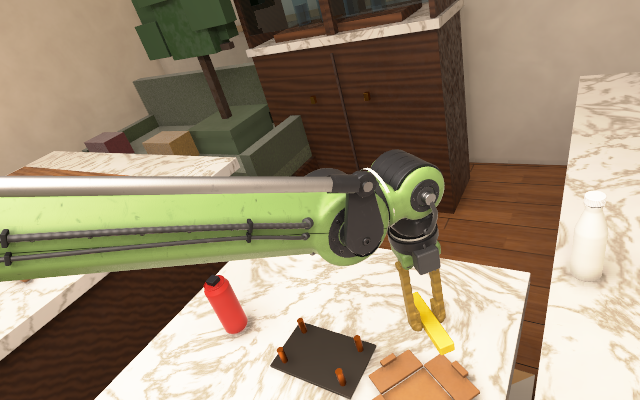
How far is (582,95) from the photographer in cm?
152.9

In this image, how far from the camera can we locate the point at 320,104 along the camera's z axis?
8.848 feet

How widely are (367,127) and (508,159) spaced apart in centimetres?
118.8

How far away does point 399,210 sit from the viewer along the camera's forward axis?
18.67 inches

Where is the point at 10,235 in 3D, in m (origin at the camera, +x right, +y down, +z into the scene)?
(-0.242, 0.028, 0.308)

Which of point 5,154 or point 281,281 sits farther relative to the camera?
point 5,154

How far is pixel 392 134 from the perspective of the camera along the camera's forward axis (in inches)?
100.31

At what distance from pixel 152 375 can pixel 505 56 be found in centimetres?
268.7

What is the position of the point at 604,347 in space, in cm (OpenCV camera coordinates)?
(50.4, 26.1, 69.8)

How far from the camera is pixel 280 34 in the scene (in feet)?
8.528

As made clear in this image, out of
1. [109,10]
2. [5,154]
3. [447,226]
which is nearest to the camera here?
[447,226]

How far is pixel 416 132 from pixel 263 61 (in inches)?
45.77

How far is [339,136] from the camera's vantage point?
2772 millimetres

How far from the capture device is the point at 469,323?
35.90 inches

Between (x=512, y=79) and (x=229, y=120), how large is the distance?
200.2 centimetres

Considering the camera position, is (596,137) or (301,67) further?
(301,67)

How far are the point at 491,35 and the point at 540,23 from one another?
28.2 centimetres

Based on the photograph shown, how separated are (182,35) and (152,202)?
104.66 inches

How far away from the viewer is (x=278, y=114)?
9.644 feet

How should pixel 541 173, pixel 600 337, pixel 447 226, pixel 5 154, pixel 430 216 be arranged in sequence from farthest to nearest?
1. pixel 5 154
2. pixel 541 173
3. pixel 447 226
4. pixel 600 337
5. pixel 430 216

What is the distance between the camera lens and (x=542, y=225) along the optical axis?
2.360 m

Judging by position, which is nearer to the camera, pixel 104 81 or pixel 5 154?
pixel 5 154

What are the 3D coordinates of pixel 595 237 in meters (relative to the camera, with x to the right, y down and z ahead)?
(0.528, 0.072, 0.756)
